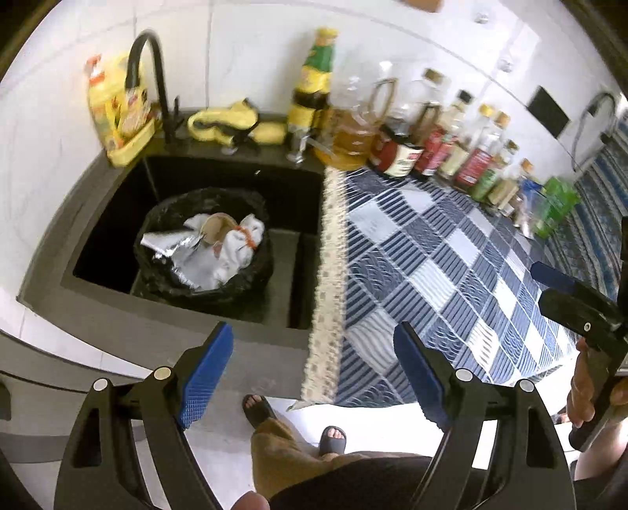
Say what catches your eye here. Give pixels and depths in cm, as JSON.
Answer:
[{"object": "dark sink", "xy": [110, 220], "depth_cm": 33.5}, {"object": "brown paper cup", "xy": [218, 232], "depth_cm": 44.0}]

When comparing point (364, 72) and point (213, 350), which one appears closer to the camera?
point (213, 350)

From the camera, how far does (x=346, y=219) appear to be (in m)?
0.400

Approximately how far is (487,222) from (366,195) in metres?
0.369

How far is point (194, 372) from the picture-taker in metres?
0.073

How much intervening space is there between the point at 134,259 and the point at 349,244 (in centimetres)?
46.6

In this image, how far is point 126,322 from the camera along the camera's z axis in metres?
0.242

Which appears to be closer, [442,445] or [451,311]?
[442,445]

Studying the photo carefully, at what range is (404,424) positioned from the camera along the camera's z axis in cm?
102.8

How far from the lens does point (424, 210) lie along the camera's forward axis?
0.469m

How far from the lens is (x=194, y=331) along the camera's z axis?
0.863 feet

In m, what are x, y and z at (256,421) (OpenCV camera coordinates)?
(-0.257, 0.700, 0.876)

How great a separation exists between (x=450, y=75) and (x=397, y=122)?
0.180 metres

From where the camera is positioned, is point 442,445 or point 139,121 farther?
point 139,121

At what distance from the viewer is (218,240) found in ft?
1.436

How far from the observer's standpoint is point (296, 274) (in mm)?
535

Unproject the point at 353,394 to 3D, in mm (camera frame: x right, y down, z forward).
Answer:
(46, 161, 262)

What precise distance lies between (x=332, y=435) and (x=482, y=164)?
119.0 cm
